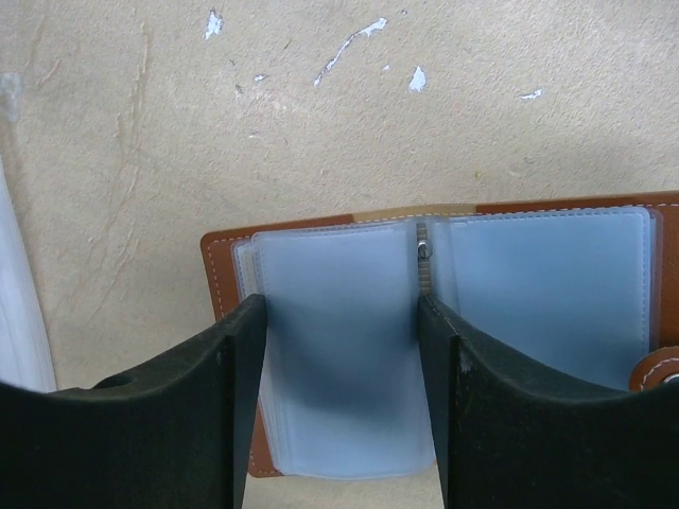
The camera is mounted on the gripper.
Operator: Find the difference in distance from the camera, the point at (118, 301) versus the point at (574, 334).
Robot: about 3.3 centimeters
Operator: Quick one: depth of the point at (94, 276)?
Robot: about 16.7 centimeters
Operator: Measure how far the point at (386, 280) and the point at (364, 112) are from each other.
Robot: about 5.7 centimeters
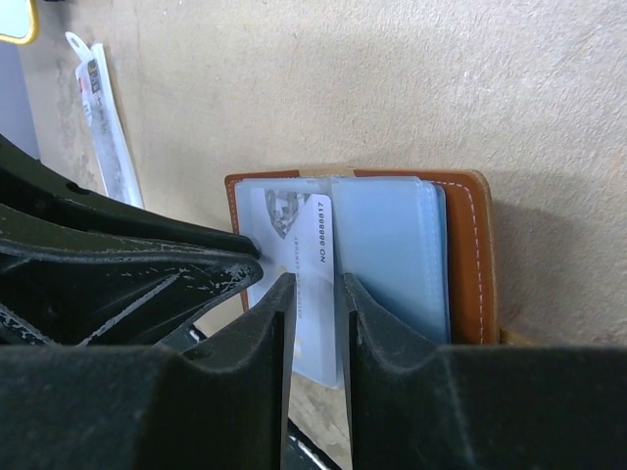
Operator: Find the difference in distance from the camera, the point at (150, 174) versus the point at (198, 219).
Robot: about 3.8 centimeters
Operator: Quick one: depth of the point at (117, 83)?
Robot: about 29.8 centimeters
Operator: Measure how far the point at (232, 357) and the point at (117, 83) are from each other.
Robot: about 30.5 centimeters
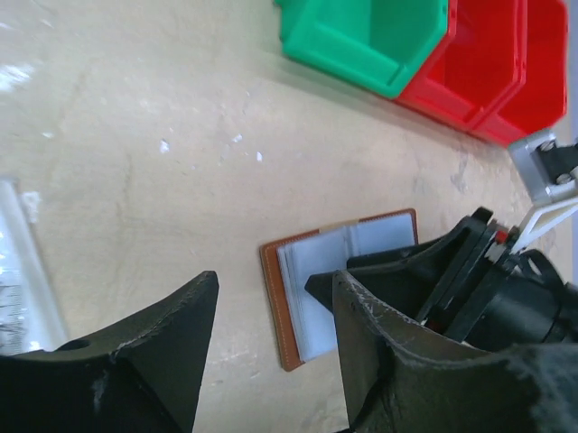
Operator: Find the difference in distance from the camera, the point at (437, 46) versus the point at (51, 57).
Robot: about 8.8 centimeters
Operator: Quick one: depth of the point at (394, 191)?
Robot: about 35.6 centimeters
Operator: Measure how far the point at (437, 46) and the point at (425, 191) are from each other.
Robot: about 15.2 centimeters
